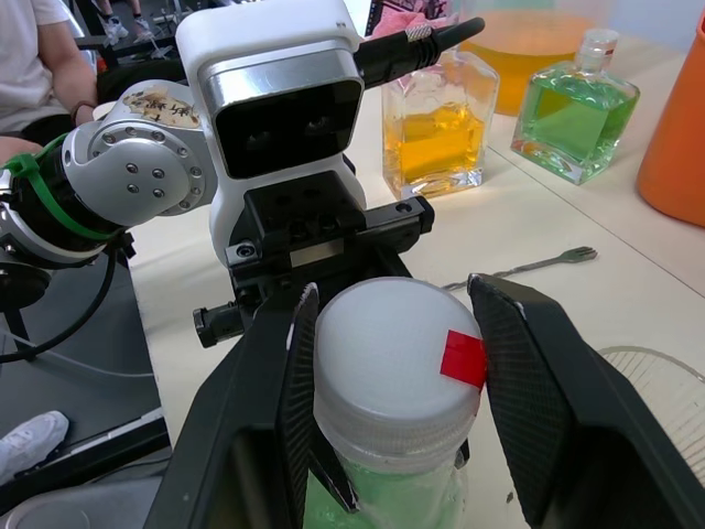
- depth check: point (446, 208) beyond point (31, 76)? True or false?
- false
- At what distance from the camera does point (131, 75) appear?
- 0.941 m
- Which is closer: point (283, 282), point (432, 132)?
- point (283, 282)
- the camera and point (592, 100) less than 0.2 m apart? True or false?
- false
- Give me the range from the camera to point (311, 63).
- 0.109 m
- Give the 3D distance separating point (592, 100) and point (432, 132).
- 0.150 m
